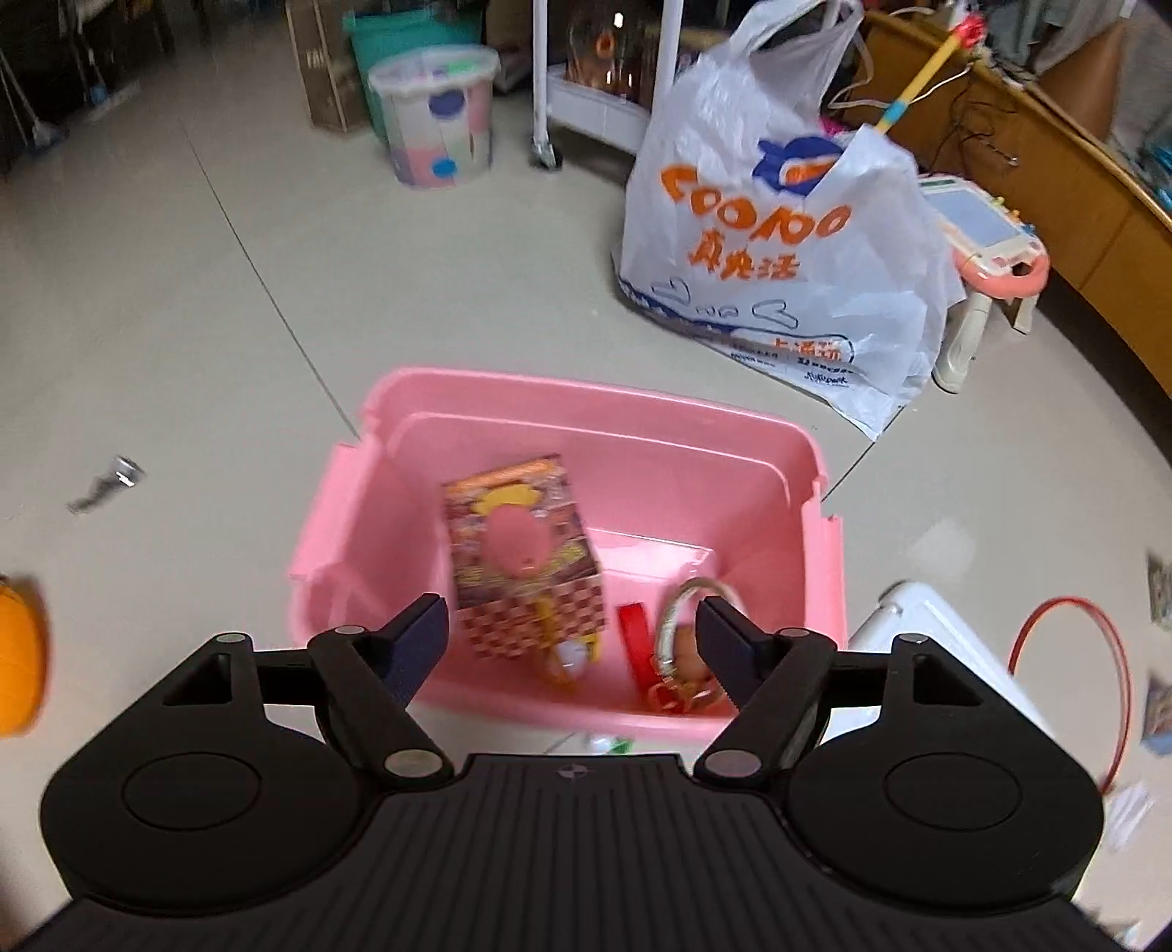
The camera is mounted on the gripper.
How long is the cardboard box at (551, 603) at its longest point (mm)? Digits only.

116

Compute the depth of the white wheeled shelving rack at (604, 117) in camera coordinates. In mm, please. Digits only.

606

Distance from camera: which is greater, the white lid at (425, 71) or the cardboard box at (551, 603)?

white lid

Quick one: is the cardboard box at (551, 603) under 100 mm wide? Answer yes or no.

Yes.

